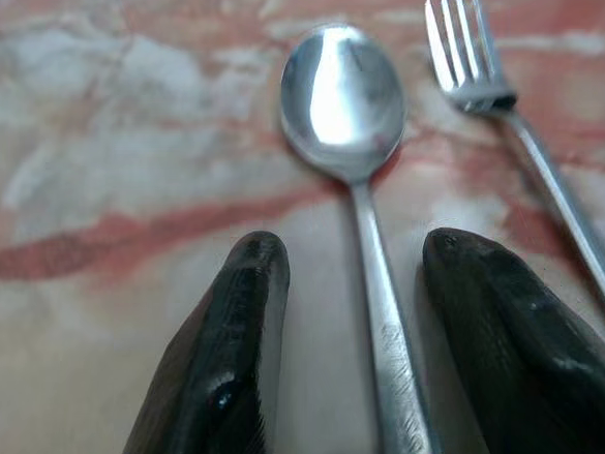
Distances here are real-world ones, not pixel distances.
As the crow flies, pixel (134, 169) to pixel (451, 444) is 123 mm.
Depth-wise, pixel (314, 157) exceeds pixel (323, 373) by 25 mm.
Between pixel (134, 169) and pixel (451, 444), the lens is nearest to pixel (451, 444).
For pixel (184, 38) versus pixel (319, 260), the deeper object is pixel (184, 38).
